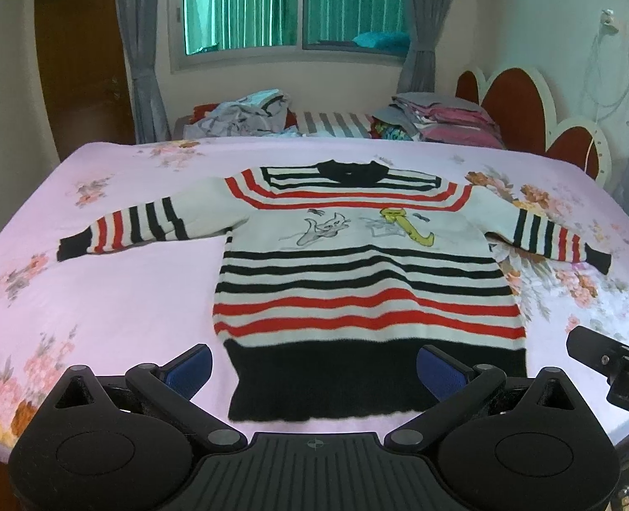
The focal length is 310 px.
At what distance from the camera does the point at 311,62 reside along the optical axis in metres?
1.780

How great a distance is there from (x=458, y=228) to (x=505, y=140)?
132.8cm

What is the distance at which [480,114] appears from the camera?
49.12 inches

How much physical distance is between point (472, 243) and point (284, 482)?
1.696 feet

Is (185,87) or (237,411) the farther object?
(185,87)

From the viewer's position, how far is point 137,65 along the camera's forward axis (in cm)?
150.2

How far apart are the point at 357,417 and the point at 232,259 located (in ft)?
0.912

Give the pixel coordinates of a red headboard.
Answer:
(520, 105)

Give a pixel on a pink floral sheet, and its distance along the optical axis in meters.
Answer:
[107,292], 0.387 meters

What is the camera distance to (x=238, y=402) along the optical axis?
0.922 feet

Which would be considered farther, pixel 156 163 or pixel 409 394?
pixel 156 163

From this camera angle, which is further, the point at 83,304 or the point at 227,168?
the point at 227,168

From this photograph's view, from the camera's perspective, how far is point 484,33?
145.9 cm

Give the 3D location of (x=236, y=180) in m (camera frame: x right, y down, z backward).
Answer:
(-0.159, -0.154, -0.610)

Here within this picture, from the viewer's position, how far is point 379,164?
67.7 cm

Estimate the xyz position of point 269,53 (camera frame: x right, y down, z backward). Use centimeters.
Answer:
(-29.5, -133.6, -173.4)

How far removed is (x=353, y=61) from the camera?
179.9cm

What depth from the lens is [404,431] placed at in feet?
0.200

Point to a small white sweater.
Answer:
(357, 271)

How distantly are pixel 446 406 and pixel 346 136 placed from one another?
5.646 feet
